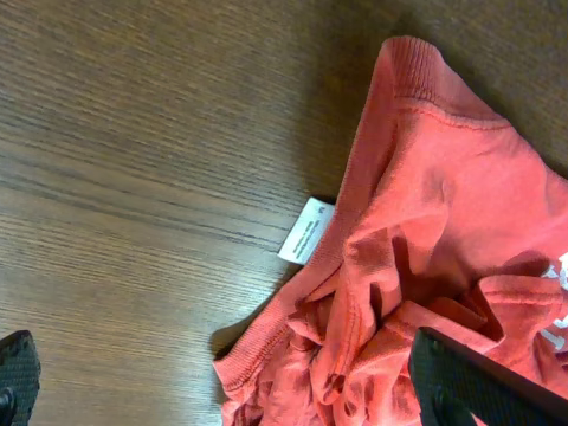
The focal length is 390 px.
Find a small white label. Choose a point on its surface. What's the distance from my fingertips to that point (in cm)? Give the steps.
Where the fingertips would meet: pixel (224, 349), depth: about 9.5 cm
Small white label: pixel (301, 243), depth: about 18.3 cm
Ahead = object depth - fingertip depth = 18.3 - 9.5 = 8.8 cm
Right of the fingertips: about 3.6 cm
Down from the fingertips: about -2.0 cm
Distance = sqrt(ahead^2 + right^2 + down^2) = sqrt(8.8^2 + 3.6^2 + (-2.0)^2) = 9.7 cm
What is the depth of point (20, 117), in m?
0.136
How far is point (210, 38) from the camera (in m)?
0.135
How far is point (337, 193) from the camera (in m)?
0.173
